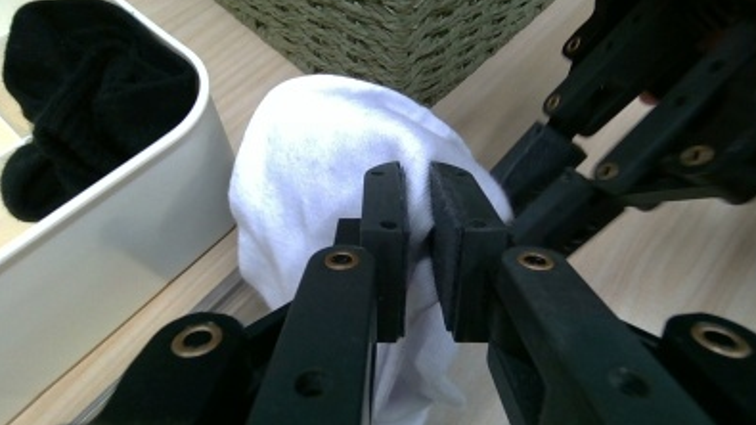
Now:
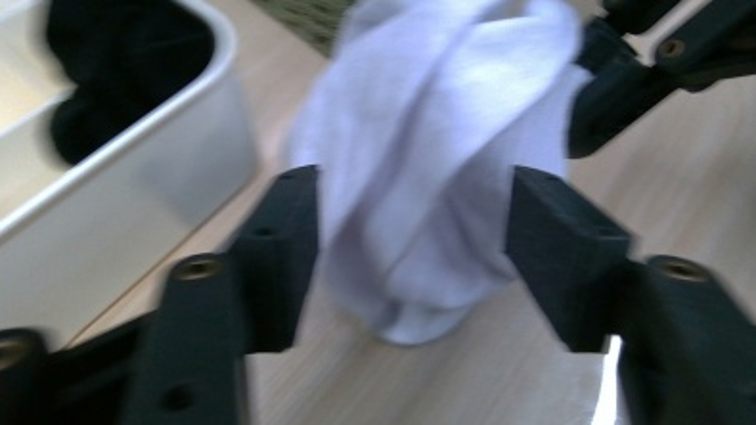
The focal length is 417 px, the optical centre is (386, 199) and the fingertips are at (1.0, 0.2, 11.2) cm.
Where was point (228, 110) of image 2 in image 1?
[206, 159]
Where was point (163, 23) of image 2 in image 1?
[144, 62]
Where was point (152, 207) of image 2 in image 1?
[120, 264]
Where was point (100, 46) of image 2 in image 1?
[71, 88]
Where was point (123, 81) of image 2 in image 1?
[96, 126]
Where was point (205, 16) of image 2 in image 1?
[188, 56]
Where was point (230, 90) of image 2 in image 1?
[211, 137]
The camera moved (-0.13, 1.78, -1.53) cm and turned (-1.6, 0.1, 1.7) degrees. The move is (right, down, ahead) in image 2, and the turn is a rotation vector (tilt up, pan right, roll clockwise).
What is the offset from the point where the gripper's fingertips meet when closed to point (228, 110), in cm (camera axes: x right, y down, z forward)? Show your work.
Match in image 1: (206, 159)
Lens distortion: small
Without the rotation = (206, 159) rotated by (1.6, -0.1, -1.7) degrees = (203, 153)
Parallax in y = 153 - 110 = 43 px
Pixels from centre = 153 - 199 = -46 px
Depth = (focal length * move down - pixels from centre * move ahead) / parallax = (417 * 1.78 - (-46) * (-1.53)) / 43 = (742.26 - 70.38) / 43 = 671.88 / 43 = 15.6 cm
Right of the camera = (x - centre x) * depth / focal length = (228 - 386) * 15.6 / 417 = -5.9 cm
Down from the camera = (y - centre y) * depth / focal length = (110 - 199) * 15.6 / 417 = -3.3 cm
Offset = (right, down, depth) - fingertips = (-5.9, -3.3, 15.6) - (1.0, 0.2, 11.2) = (-6.9, -3.5, 4.4) cm
Would the fingertips close on that exact spot? no
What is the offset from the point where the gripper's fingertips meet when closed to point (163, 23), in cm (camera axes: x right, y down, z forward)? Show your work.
Match in image 1: (144, 62)
Lens distortion: small
Without the rotation = (144, 62) rotated by (1.6, -0.1, -1.7) degrees = (137, 56)
Parallax in y = 56 - 23 = 33 px
Pixels from centre = 56 - 199 = -143 px
Depth = (focal length * move down - pixels from centre * move ahead) / parallax = (417 * 1.78 - (-143) * (-1.53)) / 33 = (742.26 - 218.79) / 33 = 523.47 / 33 = 15.9 cm
Right of the camera = (x - centre x) * depth / focal length = (163 - 386) * 15.9 / 417 = -8.5 cm
Down from the camera = (y - centre y) * depth / focal length = (23 - 199) * 15.9 / 417 = -6.7 cm
Offset = (right, down, depth) - fingertips = (-8.5, -6.7, 15.9) - (1.0, 0.2, 11.2) = (-9.5, -6.9, 4.7) cm
Would the fingertips close on that exact spot? no
